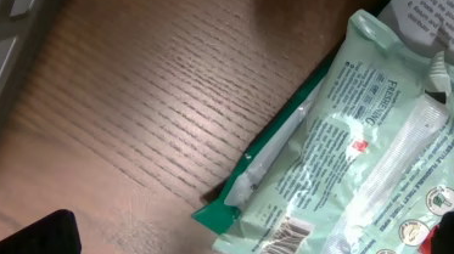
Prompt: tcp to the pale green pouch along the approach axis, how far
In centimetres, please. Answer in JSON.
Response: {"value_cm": 6.5}

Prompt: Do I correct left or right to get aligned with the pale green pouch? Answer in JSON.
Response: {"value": "right"}

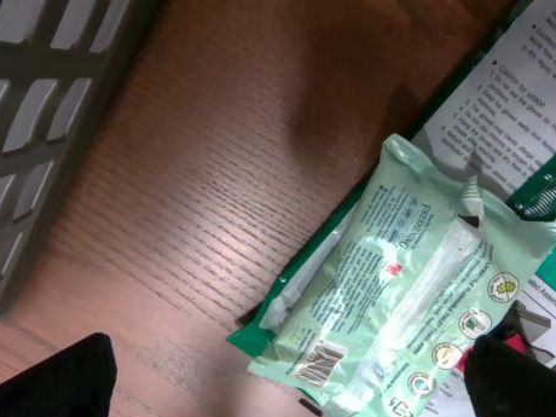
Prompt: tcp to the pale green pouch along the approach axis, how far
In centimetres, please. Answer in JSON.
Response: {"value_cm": 6.5}

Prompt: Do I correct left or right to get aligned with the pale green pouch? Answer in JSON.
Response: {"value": "right"}

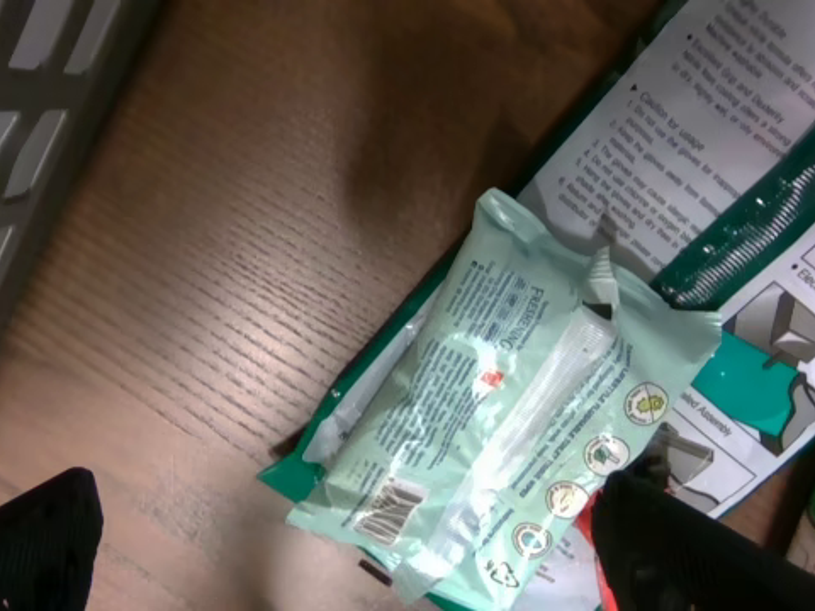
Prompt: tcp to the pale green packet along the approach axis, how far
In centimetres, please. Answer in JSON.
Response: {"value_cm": 6.5}

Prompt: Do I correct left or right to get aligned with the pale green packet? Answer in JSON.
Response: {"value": "right"}

